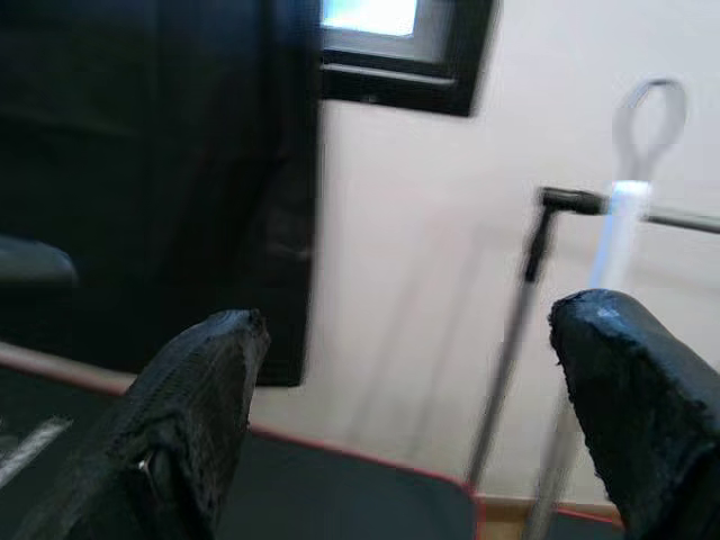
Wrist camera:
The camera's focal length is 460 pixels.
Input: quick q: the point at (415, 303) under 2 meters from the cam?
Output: yes
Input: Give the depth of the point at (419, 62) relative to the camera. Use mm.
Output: I'd estimate 586 millimeters.
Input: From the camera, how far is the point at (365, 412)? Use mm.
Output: 840 millimeters or so.
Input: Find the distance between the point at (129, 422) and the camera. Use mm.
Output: I'd say 63 millimeters.
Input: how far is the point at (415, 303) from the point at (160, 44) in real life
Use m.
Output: Roughly 0.495 meters in a straight line.
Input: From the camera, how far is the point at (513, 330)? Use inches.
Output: Estimated at 24.5 inches.
